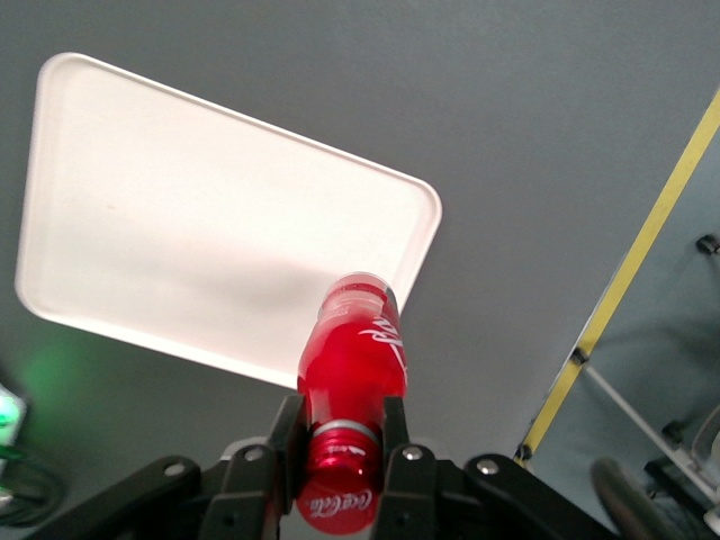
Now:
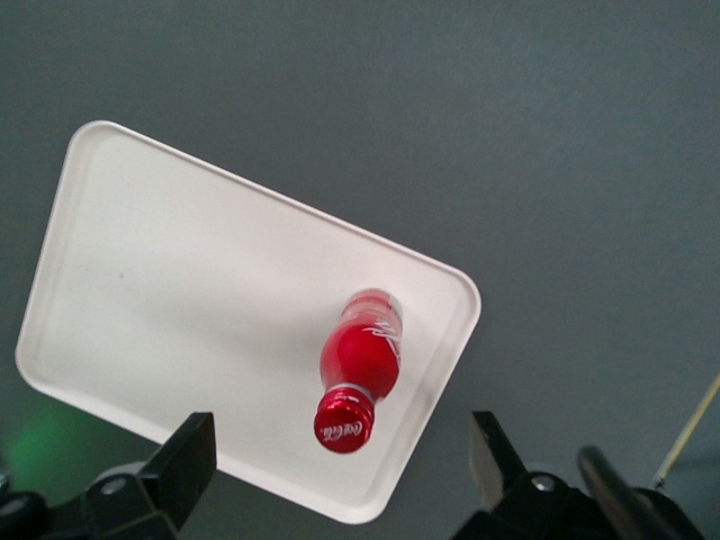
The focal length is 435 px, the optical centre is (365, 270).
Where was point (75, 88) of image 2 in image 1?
[33, 16]
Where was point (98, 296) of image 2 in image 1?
[93, 227]
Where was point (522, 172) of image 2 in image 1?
[472, 91]
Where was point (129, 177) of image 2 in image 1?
[108, 109]
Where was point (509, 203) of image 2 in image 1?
[461, 119]
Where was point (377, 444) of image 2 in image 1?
hidden
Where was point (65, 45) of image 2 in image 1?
out of view
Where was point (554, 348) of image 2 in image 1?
[500, 240]
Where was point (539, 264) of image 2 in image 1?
[487, 171]
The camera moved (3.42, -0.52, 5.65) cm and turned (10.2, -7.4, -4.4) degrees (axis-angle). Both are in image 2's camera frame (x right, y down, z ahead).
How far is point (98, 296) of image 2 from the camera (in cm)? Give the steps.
Match in image 1: (93, 227)
Lens distortion: small
Corrected for the turn = (93, 227) rotated by (-10.2, 7.4, 4.4) degrees = (168, 288)
Disparity in x = 168 - 98 = 70 px
Pixels from centre = 168 - 365 = -197 px
Depth = (focal length × move right - pixels from centre × move ahead) / disparity = (435 × 3.42 - (-197) × 5.65) / 70 = (1487.7 - (-1113.05)) / 70 = 2600.75 / 70 = 37.2 cm
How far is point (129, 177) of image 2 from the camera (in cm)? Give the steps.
Match in image 1: (108, 109)
Lens distortion: small
Corrected for the turn = (108, 109) rotated by (-10.2, 7.4, 4.4) degrees = (198, 184)
Disparity in x = 198 - 129 = 69 px
Pixels from centre = 198 - 365 = -167 px
Depth = (focal length × move right - pixels from centre × move ahead) / disparity = (435 × 3.42 - (-167) × 5.65) / 69 = (1487.7 - (-943.55)) / 69 = 2431.25 / 69 = 35.2 cm
